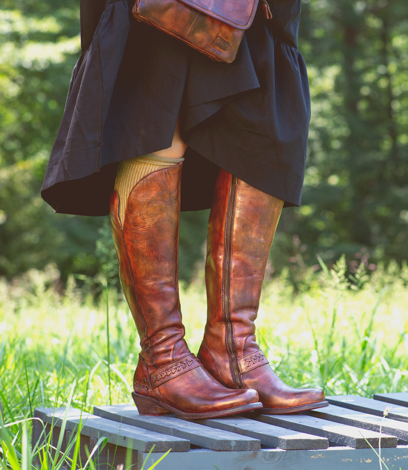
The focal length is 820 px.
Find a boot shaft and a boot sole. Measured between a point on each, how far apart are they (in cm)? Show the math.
Boot shaft: at (236, 273), depth ≈ 170.5 cm
Boot sole: at (167, 408), depth ≈ 164.4 cm
Difference across the image ≈ 30.2 cm
Depth difference = 170.5 - 164.4 = 6.1 cm
Straight-line distance = √(difference across the image² + depth difference²) = √(30.2² + 6.1²) = 30.8 cm
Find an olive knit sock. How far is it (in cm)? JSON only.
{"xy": [136, 174], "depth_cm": 164.1}
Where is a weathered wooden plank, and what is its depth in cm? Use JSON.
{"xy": [180, 429], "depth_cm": 152.4}
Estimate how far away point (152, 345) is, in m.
1.67
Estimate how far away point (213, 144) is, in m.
1.68
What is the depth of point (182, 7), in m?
1.55
